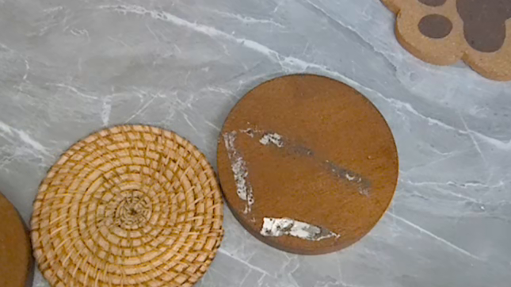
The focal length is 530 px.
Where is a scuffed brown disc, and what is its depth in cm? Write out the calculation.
Pixel: (306, 164)
Endpoints: (219, 135), (394, 193)
Apparent span = sqrt((394 - 219)^2 + (193 - 135)^2) = 184 px
Real span: about 10.9 cm
Depth = focal length * real span / apparent span = 530 * 10.9 / 184 = 31.4 cm
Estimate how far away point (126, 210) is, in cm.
30.5
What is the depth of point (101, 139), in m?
0.319
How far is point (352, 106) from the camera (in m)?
0.334
